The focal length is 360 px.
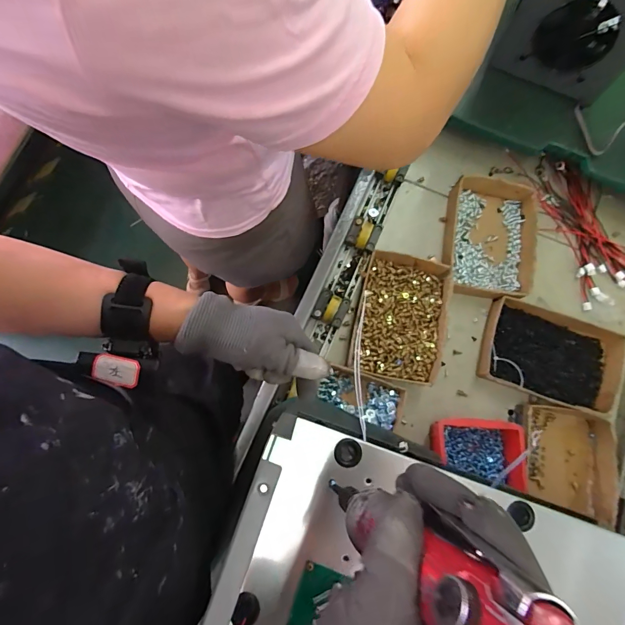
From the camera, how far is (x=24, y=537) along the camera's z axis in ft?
0.44

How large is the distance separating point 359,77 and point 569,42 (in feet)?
2.07

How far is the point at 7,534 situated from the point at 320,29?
273 mm

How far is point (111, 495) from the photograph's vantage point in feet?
0.65

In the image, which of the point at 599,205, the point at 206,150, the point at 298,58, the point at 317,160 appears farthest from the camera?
the point at 317,160

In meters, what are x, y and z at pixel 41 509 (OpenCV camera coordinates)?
(-0.110, 0.080, 0.144)

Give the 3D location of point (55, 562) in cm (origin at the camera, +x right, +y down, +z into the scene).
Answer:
(-10.2, 9.9, 14.1)

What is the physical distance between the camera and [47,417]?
0.17 m

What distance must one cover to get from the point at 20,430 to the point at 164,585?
0.482ft

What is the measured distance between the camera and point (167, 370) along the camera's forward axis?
1.500 ft

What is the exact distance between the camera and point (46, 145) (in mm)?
1382

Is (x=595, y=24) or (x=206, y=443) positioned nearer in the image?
(x=206, y=443)

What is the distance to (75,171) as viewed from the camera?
4.782 ft

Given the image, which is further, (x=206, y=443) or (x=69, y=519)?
(x=206, y=443)

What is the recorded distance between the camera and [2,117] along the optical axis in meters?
1.36

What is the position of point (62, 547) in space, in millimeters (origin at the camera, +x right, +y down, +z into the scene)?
(-103, 97, 147)

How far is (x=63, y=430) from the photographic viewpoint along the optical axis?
175 mm

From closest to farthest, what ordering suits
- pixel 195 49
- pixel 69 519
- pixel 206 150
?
pixel 69 519 < pixel 195 49 < pixel 206 150

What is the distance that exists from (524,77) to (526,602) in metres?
0.84

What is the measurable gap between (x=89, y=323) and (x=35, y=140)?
5.057 ft

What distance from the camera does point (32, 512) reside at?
14.1 centimetres

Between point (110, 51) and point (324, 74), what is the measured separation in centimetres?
11.3
